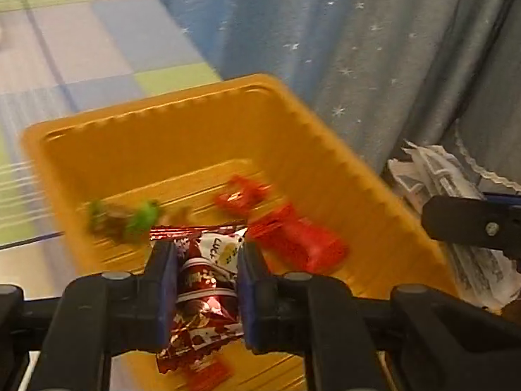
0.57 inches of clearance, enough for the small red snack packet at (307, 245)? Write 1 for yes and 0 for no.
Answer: 0
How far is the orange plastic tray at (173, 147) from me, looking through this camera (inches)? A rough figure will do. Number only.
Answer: 16
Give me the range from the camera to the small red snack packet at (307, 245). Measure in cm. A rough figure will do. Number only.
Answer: 35
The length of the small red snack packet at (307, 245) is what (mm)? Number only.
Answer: 66
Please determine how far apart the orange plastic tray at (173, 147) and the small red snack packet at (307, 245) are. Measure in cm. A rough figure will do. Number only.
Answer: 13
